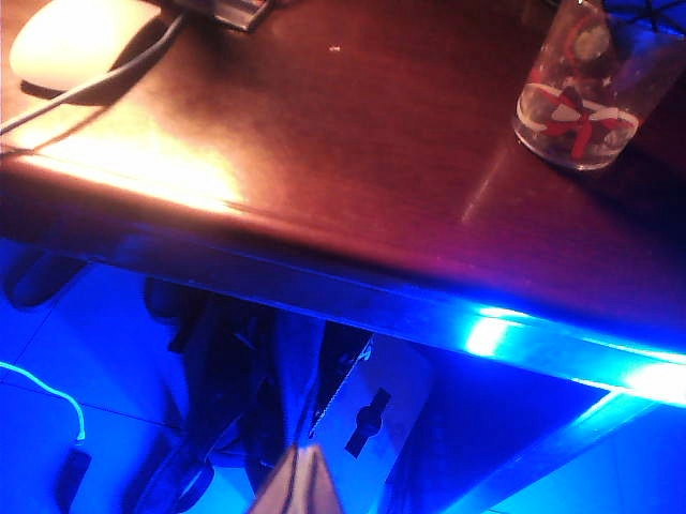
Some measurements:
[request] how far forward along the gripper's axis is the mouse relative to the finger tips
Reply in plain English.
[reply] Roughly 25.1 cm.
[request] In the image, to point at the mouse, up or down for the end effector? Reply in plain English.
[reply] It's up.
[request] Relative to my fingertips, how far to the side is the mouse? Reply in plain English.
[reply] 16.0 cm left or so.
